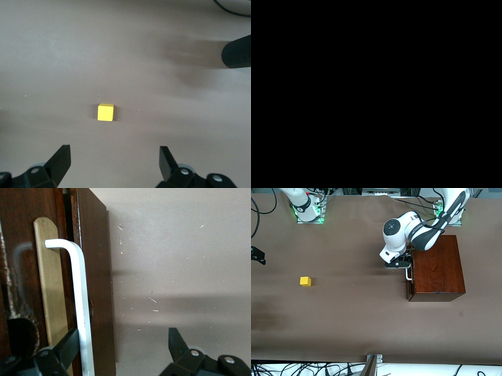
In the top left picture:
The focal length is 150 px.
Q1. Distance between the yellow block near 105,113 and point 121,87 please
A. 4 inches
B. 10 inches
C. 21 inches
A1. A

Q2. Estimate the camera's range to the yellow block near 105,113.
A. 19 inches
B. 10 inches
C. 39 inches
A2. A

Q3. Would you say point 168,158 sits under 2 inches away from the camera?
A. Yes
B. No
A3. B

